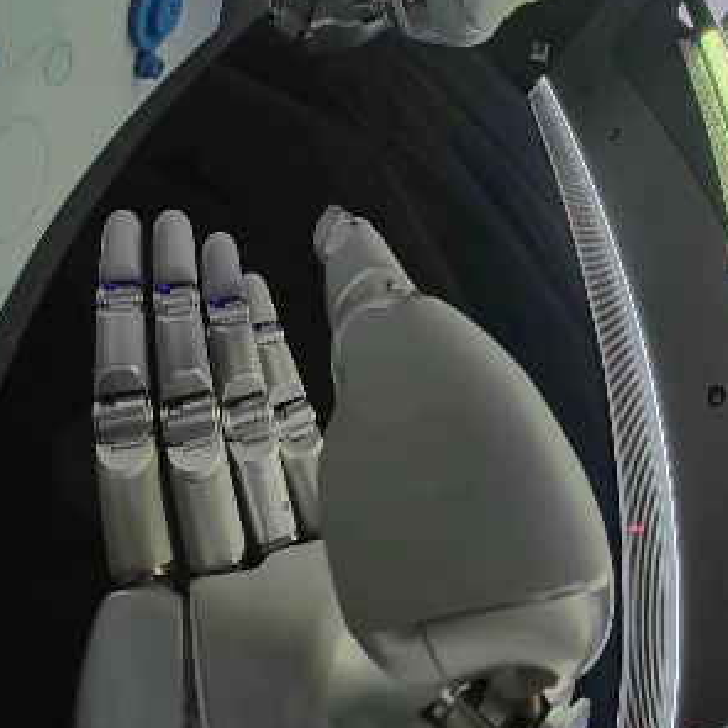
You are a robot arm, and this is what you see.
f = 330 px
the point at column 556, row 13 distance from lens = 1908 millimetres.
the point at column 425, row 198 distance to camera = 868 millimetres.
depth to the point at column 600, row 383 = 1251 millimetres.
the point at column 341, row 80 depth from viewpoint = 823 millimetres.
